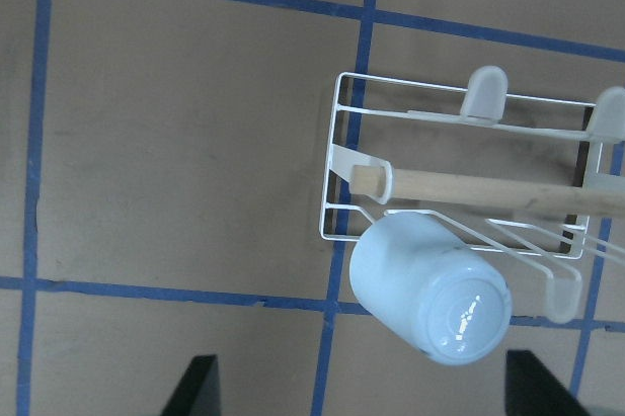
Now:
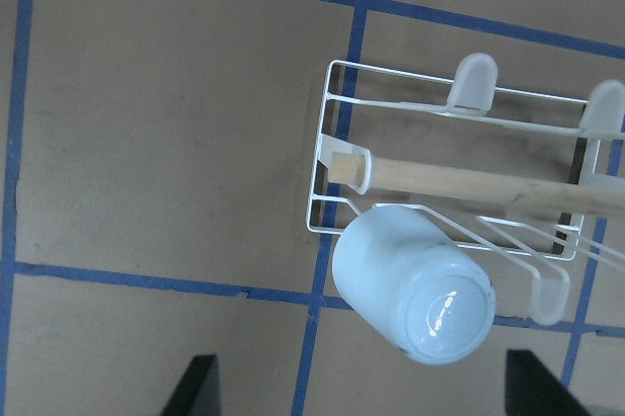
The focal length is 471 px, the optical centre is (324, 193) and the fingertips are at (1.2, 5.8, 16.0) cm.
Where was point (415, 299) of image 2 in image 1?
[435, 303]
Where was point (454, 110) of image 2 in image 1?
[466, 120]
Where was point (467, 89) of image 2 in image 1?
[479, 100]
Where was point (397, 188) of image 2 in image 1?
[416, 197]
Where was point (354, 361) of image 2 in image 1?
[369, 365]
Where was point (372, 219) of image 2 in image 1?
[388, 226]
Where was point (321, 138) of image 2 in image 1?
[333, 148]
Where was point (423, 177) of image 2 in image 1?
[441, 186]
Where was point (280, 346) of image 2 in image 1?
[297, 353]
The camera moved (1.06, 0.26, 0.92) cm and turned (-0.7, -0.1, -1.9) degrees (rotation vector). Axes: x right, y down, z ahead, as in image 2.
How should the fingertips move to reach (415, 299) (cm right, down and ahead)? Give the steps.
Match in image 1: (435, 303)
Lens distortion: small
With the camera's turn undone = (435, 303) rotated by (0.7, 0.1, 1.9) degrees = (432, 301)
Disparity in x = 432 - 415 = 17 px
Pixels from centre = 432 - 324 = 108 px
Depth = (focal length · move right - pixels from centre · move ahead) / disparity = (471 · 1.06 - 108 · 0.92) / 17 = (499.26 - 99.36) / 17 = 399.9 / 17 = 23.5 cm
Right of the camera = (x - centre x) · depth / focal length = (415 - 324) · 23.5 / 471 = 4.5 cm
Down from the camera = (y - centre y) · depth / focal length = (299 - 193) · 23.5 / 471 = 5.3 cm
From the fingertips = (right, down, depth) - fingertips = (4.5, 5.3, 23.5) - (1.2, 5.8, 16.0) = (3.3, -0.5, 7.5) cm
Is that point where the fingertips would close? no
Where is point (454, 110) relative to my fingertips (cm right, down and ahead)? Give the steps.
Match in image 1: (466, 120)
Lens distortion: small
With the camera's turn undone = (466, 120) rotated by (0.7, 0.1, 1.9) degrees = (470, 119)
Disparity in x = 470 - 454 = 16 px
Pixels from centre = 470 - 324 = 146 px
Depth = (focal length · move right - pixels from centre · move ahead) / disparity = (471 · 1.06 - 146 · 0.92) / 16 = (499.26 - 134.32) / 16 = 364.94 / 16 = 22.8 cm
Right of the camera = (x - centre x) · depth / focal length = (454 - 324) · 22.8 / 471 = 6.3 cm
Down from the camera = (y - centre y) · depth / focal length = (110 - 193) · 22.8 / 471 = -4.0 cm
From the fingertips = (right, down, depth) - fingertips = (6.3, -4.0, 22.8) - (1.2, 5.8, 16.0) = (5.1, -9.8, 6.8) cm
Is that point where the fingertips would close? no
